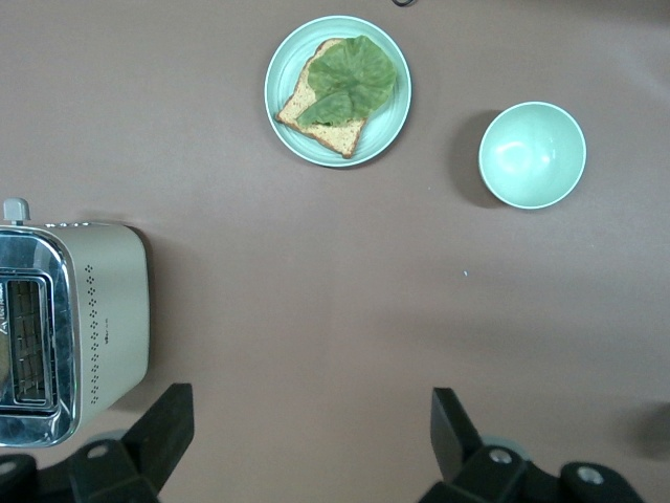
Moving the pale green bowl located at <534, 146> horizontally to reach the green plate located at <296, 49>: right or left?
Left.
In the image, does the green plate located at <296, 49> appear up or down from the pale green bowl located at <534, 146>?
Up.
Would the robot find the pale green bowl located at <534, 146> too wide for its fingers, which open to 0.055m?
Yes.
